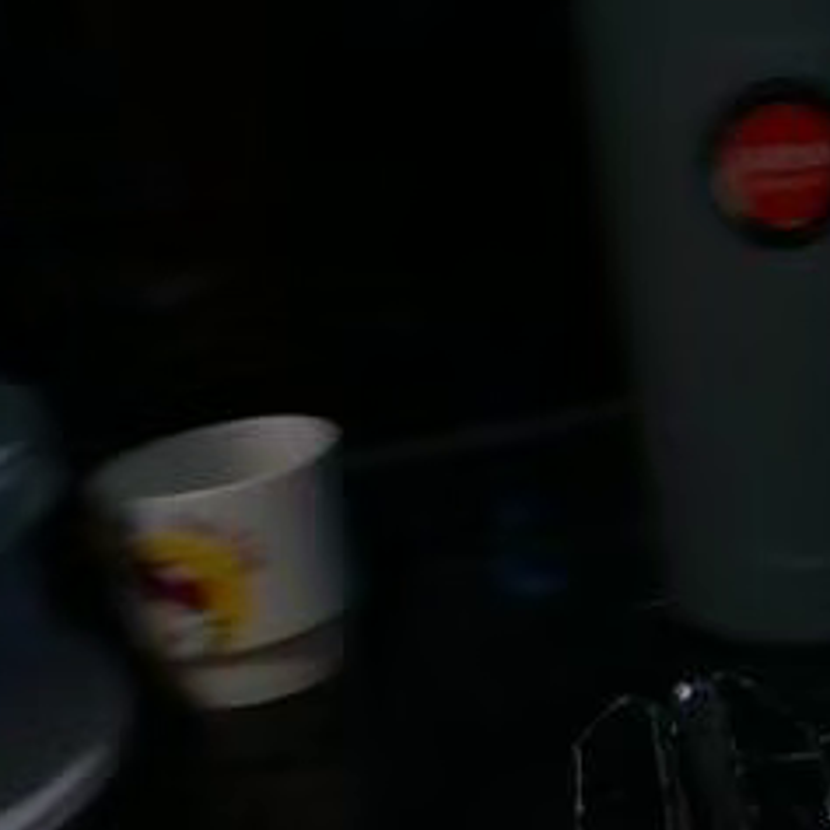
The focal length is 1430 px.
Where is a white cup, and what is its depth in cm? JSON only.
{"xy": [222, 516], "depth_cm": 45.7}
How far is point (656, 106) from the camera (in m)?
0.413
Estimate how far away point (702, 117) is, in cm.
40.7
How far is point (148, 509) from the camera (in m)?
0.455
